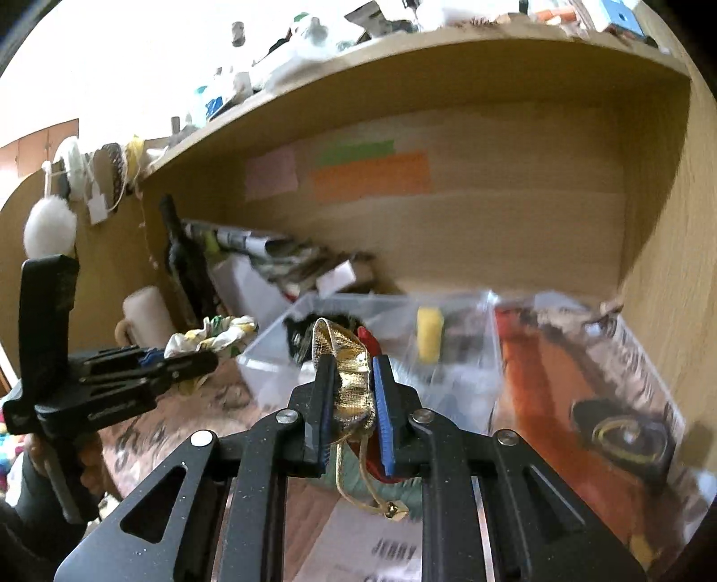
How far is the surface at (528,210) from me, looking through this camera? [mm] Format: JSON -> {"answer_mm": 320}
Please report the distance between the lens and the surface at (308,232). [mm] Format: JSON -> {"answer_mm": 508}
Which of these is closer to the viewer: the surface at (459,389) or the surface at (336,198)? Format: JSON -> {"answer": "surface at (459,389)"}
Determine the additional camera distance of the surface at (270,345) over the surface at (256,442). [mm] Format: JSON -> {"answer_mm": 248}
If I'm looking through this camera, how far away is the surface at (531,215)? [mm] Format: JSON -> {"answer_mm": 320}
